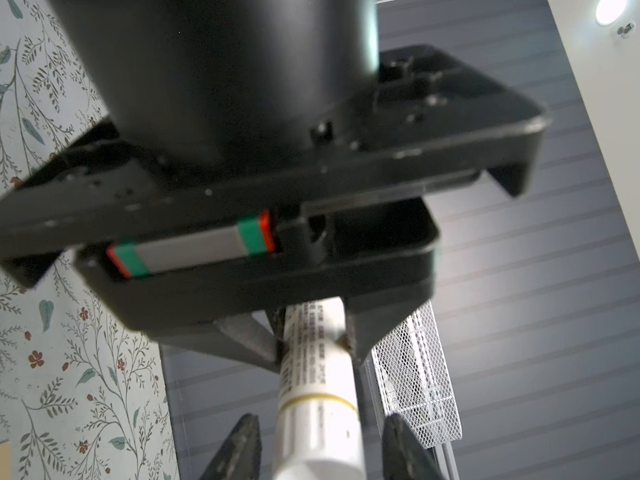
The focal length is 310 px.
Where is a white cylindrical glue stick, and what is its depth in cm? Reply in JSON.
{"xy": [319, 471], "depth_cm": 8.3}
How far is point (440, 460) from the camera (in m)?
0.528
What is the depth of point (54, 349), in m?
0.328
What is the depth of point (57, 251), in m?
0.062
